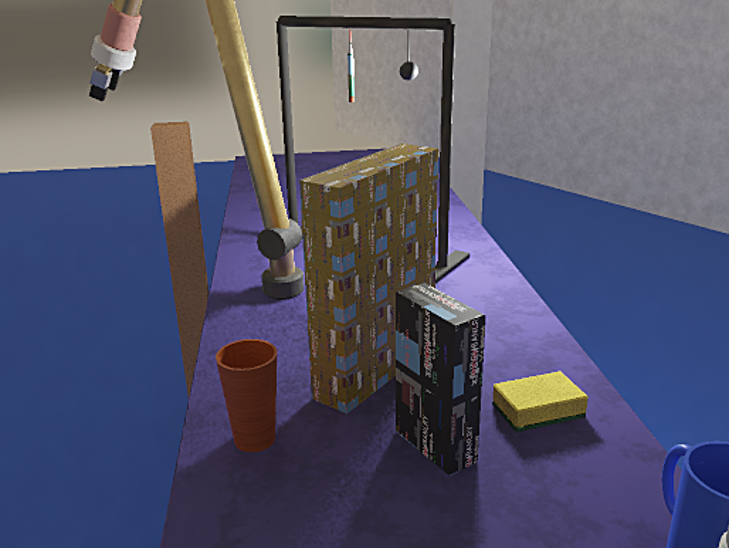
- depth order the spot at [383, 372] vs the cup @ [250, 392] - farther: The spot at [383, 372].
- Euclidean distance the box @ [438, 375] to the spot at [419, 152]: 29.0 centimetres.
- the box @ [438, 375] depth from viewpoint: 70.2 centimetres.
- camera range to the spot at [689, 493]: 56.2 centimetres.
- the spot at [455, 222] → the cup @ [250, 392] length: 81.2 centimetres.
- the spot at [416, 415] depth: 75.6 centimetres.
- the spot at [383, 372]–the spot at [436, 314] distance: 22.2 centimetres.
